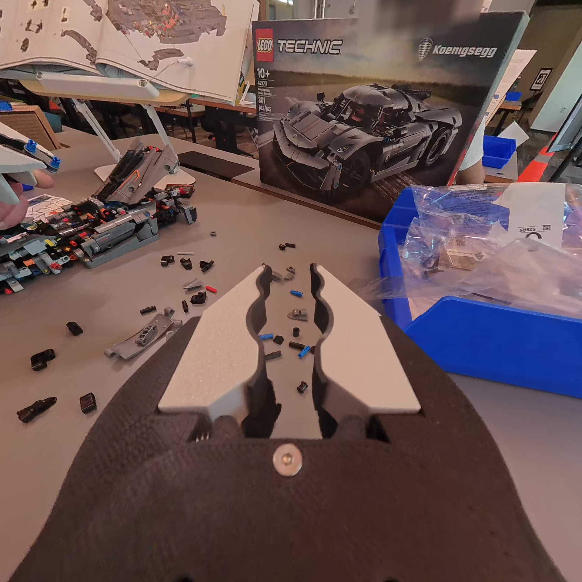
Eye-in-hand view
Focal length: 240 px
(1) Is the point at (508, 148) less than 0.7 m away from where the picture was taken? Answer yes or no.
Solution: No.
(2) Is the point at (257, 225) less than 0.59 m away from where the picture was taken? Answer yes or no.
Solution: Yes.
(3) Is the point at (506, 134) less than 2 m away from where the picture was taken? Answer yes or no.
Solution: No.
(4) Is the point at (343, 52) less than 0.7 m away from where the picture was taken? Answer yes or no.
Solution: Yes.
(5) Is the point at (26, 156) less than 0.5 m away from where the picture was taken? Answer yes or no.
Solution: Yes.
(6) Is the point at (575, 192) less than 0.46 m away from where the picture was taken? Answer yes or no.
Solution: Yes.
